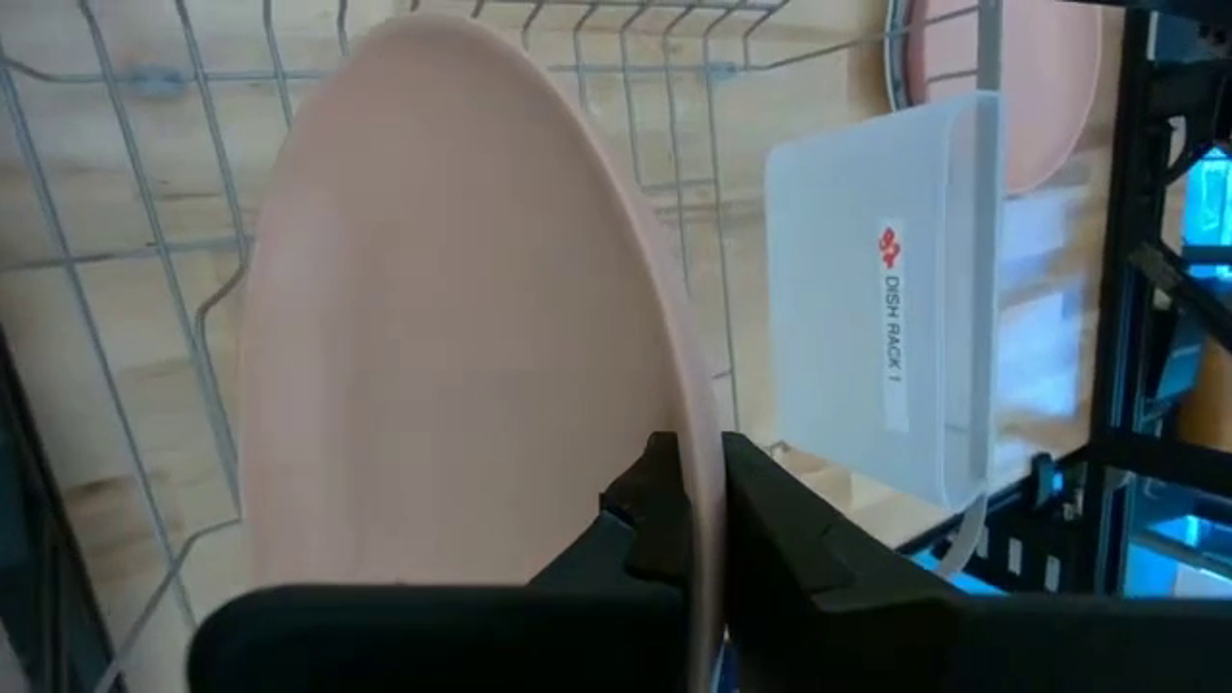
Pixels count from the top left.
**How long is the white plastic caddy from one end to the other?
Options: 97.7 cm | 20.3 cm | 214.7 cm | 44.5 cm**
20.3 cm

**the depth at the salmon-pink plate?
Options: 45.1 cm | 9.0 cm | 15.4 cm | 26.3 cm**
15.4 cm

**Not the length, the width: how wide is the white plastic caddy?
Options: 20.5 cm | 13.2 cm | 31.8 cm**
13.2 cm

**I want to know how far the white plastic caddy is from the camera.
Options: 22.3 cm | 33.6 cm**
33.6 cm

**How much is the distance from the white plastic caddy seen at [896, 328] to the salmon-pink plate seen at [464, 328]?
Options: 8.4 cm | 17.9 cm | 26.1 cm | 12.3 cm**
26.1 cm

